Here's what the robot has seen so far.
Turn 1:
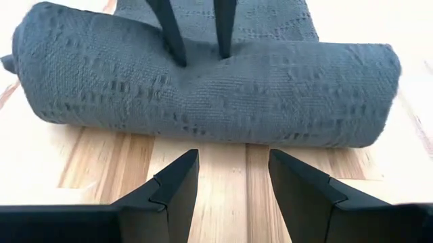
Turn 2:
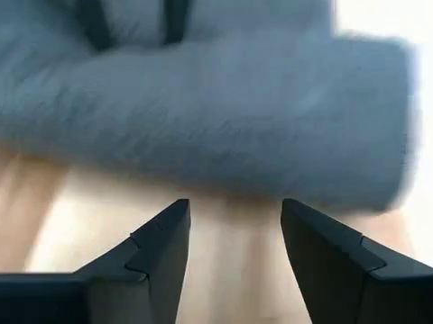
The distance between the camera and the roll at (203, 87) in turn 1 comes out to 13.3 cm.
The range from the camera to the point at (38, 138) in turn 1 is 16.6 cm.
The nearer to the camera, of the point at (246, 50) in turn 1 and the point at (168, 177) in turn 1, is the point at (168, 177) in turn 1.
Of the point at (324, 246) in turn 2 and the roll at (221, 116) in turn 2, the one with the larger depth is the roll at (221, 116) in turn 2.
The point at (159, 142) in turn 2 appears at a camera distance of 12.0 cm.
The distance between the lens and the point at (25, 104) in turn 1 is 18.3 cm.
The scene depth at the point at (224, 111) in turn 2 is 12.2 cm.
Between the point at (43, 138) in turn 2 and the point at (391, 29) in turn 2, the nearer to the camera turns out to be the point at (43, 138) in turn 2.
